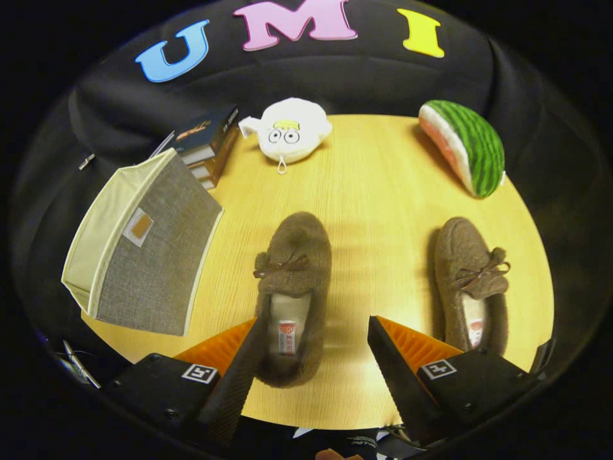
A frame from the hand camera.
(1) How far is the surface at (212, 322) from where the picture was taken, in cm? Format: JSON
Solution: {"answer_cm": 26.6}
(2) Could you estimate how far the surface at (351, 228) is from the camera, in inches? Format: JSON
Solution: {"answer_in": 12.2}
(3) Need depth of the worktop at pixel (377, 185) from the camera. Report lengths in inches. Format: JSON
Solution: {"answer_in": 13.9}
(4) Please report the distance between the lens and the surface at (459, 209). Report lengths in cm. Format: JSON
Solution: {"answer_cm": 28.4}
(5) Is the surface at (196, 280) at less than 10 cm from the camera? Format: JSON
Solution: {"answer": false}
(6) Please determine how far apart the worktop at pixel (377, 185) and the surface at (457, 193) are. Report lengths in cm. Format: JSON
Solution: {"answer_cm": 15.5}
